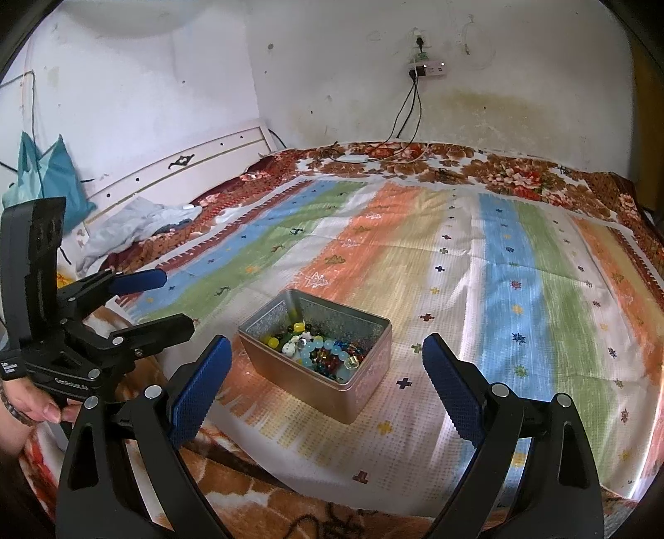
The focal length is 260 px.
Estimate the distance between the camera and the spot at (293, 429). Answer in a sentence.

In camera coordinates, the spot at (293, 429) has a depth of 21.9 cm.

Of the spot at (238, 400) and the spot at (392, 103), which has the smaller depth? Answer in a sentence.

Between the spot at (392, 103) and the spot at (238, 400), the nearer to the camera turns out to be the spot at (238, 400).

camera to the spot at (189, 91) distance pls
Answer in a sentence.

Along the camera's viewing axis, the spot at (189, 91) is 88.6 cm out.

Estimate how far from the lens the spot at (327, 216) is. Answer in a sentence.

Along the camera's viewing axis, the spot at (327, 216) is 65.1 cm out.

